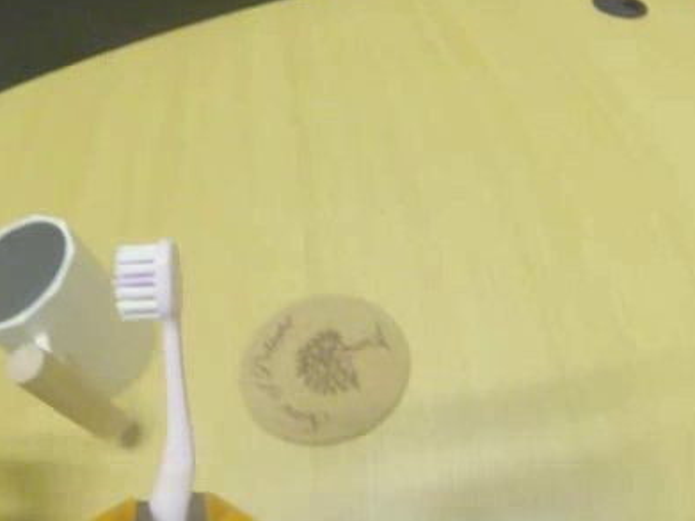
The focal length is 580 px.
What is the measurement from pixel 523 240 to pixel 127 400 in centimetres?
26.4

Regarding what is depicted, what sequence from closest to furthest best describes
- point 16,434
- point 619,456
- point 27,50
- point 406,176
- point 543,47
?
point 619,456 → point 16,434 → point 406,176 → point 543,47 → point 27,50

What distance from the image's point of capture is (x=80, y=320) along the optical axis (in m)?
0.27

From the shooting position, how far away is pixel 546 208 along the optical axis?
1.160 feet

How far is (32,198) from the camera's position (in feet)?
1.53

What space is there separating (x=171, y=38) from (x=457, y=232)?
0.48m

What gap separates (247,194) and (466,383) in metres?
0.22

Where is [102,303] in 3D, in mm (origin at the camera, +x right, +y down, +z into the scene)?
(-128, 26, 280)

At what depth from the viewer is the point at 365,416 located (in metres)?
0.29

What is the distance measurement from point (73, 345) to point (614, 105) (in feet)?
1.39

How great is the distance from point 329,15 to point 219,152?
0.25m

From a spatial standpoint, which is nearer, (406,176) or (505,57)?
(406,176)

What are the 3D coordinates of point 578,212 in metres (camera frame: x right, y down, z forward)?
(0.151, -0.034, 0.347)

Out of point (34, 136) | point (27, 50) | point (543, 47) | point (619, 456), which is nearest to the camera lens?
point (619, 456)

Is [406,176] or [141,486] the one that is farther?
[406,176]

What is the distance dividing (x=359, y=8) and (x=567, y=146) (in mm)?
319

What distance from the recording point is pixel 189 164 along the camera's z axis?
0.45 metres

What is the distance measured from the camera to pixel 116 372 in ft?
1.00

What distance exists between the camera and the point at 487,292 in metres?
0.32

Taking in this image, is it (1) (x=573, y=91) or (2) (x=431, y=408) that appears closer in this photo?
(2) (x=431, y=408)

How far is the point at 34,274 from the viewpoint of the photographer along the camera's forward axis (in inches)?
11.87

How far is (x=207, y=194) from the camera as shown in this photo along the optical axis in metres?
0.42

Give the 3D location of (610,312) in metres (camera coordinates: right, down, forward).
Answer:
(0.153, 0.031, 0.300)
